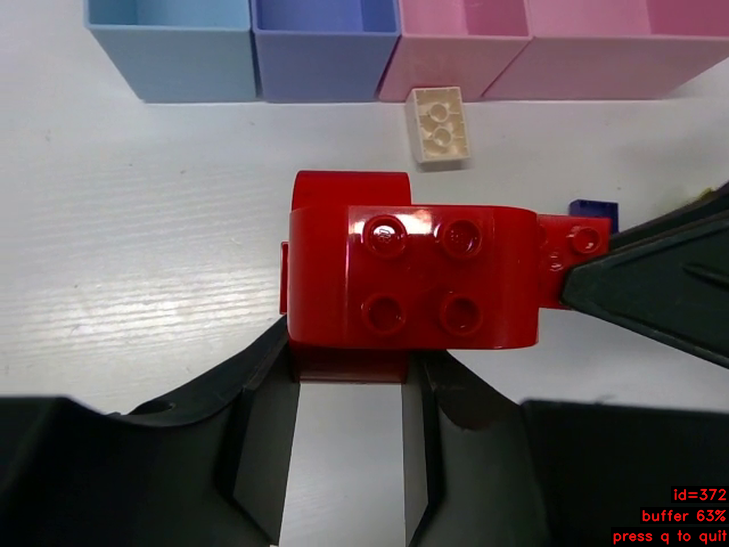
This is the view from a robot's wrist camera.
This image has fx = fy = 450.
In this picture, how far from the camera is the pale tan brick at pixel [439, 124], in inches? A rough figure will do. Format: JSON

{"estimate_in": 11}

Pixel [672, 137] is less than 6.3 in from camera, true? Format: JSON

{"estimate": false}

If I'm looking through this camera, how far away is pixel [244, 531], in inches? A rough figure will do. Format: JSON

{"estimate_in": 3}

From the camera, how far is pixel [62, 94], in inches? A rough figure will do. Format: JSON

{"estimate_in": 10}

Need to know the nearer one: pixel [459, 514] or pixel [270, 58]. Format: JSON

{"estimate": "pixel [459, 514]"}

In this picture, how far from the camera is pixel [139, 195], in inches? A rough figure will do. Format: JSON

{"estimate_in": 10}

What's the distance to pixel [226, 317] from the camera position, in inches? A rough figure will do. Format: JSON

{"estimate_in": 11}

